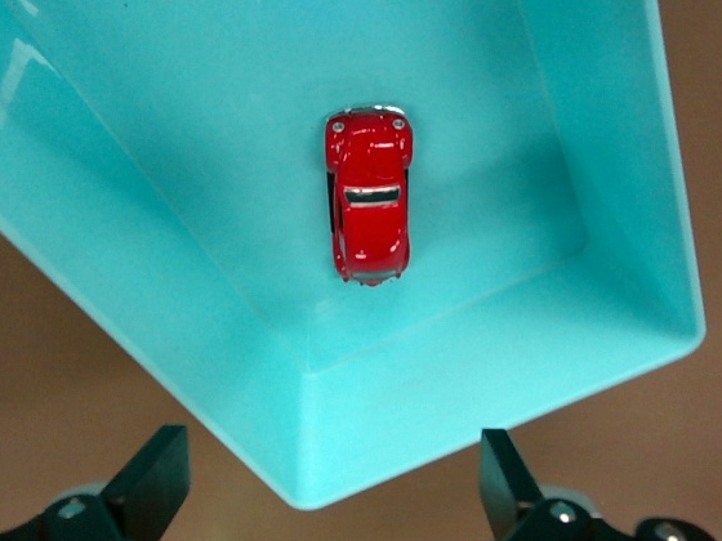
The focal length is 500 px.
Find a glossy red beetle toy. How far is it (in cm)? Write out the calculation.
Pixel: (370, 152)
Edges: (329, 198), (408, 193)
Size in the image = sqrt((408 - 329)^2 + (198 - 193)^2) = 79 px
Actual size ≈ 4.3 cm
Distance = focal length * actual size / size in the image = 500 * 4.3 / 79 = 27.2 cm
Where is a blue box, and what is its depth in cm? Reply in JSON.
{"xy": [146, 94], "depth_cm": 26.2}
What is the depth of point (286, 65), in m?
0.262
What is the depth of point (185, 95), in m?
0.264
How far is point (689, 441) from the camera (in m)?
0.488
